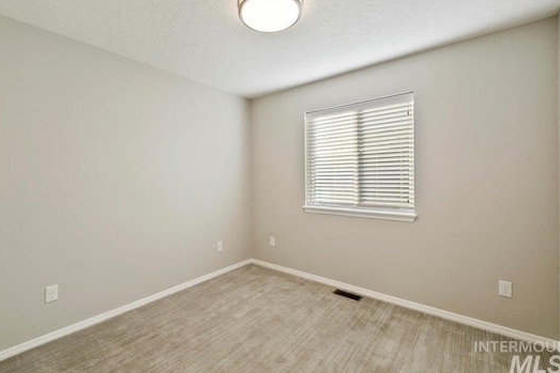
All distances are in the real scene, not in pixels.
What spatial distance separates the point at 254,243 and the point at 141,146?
2095mm

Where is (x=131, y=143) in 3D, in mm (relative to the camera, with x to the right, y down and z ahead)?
(-1474, -426, 2500)

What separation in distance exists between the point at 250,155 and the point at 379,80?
6.43ft

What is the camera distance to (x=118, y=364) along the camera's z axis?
5.85 feet

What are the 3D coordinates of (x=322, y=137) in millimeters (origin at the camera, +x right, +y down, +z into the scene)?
(512, -616, 3290)

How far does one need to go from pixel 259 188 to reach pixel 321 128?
48.8 inches

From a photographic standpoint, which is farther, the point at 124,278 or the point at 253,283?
the point at 253,283

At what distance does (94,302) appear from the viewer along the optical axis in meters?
2.28

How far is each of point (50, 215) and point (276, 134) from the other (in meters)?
2.60

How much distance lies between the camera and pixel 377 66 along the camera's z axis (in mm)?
2798

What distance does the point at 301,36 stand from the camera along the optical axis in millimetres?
2174

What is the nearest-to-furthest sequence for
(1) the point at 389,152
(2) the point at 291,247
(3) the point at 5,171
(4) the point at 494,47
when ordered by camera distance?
(3) the point at 5,171, (4) the point at 494,47, (1) the point at 389,152, (2) the point at 291,247

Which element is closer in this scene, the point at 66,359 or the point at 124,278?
the point at 66,359

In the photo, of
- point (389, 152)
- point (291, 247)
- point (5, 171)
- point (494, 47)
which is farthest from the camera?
point (291, 247)

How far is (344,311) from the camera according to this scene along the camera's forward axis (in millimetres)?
2598

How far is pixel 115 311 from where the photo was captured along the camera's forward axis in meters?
2.41

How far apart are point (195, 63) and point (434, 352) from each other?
3206mm

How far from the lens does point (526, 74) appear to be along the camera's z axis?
6.95 ft

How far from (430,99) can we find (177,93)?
8.51 feet

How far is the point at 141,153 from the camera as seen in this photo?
260cm

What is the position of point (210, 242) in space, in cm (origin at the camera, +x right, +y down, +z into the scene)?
(-90, 70, 334)

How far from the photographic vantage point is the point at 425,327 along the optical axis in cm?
236

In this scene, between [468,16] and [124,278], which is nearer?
[468,16]
